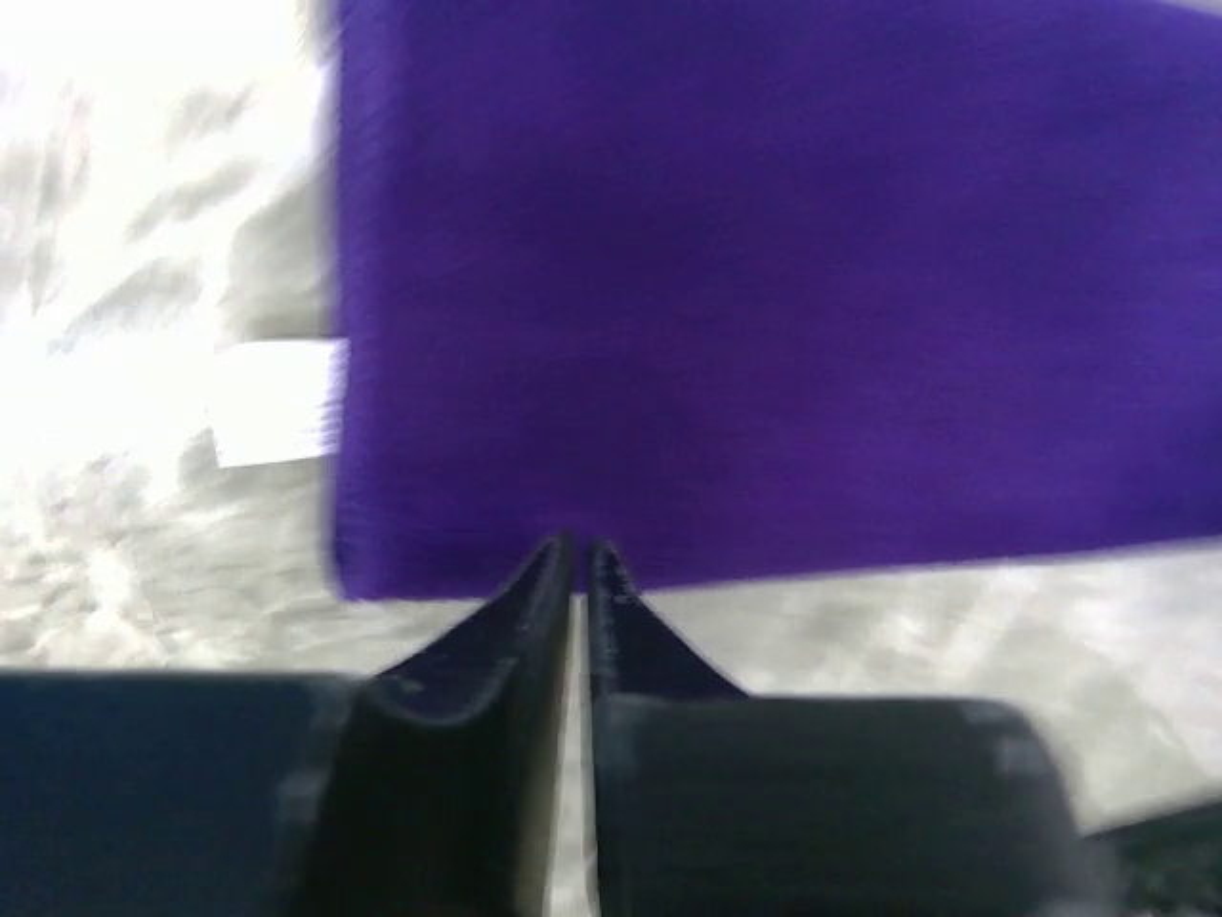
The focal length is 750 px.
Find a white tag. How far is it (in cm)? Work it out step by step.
Position in the image: (277, 390)
Opposite edges: (212, 405), (336, 401)
Size in the image = √((336 - 212)² + (405 - 401)²) = 124 px
Physical size ≈ 2.5 cm
Depth = focal length × physical size / size in the image = 750 × 2.5 / 124 = 15.1 cm
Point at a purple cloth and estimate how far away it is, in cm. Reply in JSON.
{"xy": [732, 287], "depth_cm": 17.8}
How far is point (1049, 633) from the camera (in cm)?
28.2
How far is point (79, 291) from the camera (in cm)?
14.1
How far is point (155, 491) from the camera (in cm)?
15.9
